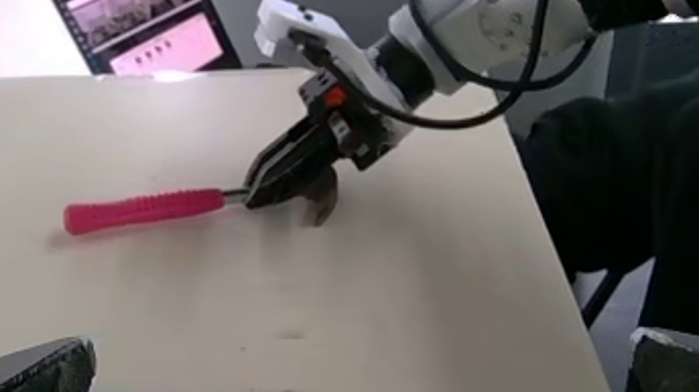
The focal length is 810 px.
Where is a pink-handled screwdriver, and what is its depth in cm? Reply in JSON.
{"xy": [88, 216], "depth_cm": 49.5}
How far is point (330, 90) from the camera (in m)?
0.469
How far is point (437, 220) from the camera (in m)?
0.480
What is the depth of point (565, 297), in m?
0.412
